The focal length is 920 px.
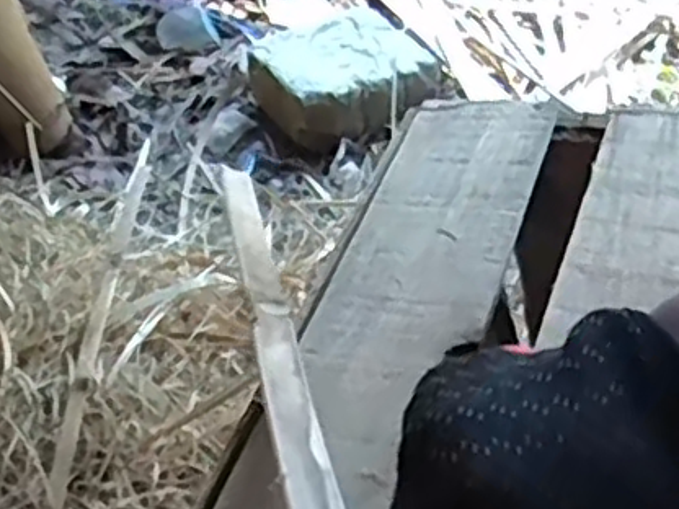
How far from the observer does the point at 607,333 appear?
11.32 inches

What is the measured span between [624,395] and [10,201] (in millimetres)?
879

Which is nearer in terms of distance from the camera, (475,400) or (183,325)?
(475,400)

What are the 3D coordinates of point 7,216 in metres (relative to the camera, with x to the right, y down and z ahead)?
(-0.363, -0.042, 1.010)

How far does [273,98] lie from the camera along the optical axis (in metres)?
1.201

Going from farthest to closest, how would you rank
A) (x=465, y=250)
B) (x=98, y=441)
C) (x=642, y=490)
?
(x=98, y=441), (x=465, y=250), (x=642, y=490)

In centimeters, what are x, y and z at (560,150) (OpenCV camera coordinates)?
(13.9, -6.5, 57.6)

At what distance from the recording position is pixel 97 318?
33.11 inches

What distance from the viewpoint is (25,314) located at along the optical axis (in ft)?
2.734

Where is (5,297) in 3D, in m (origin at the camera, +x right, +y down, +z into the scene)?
(-0.308, 0.040, 0.852)

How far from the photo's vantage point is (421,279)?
0.488 m

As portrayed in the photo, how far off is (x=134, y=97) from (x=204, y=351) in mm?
591

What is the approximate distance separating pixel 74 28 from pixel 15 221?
1.704 ft

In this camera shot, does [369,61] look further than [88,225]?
Yes

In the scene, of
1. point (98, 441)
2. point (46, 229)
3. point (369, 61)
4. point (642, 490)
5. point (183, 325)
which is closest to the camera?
point (642, 490)

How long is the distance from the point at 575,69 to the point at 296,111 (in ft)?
1.309

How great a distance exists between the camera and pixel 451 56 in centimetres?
124.5

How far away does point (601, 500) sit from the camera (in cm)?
24.8

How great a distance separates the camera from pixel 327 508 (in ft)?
1.127

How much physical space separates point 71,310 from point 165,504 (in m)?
0.221

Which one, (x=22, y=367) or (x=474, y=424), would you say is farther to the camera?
(x=22, y=367)

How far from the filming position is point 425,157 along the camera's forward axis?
1.854 ft

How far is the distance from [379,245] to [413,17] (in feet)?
2.966
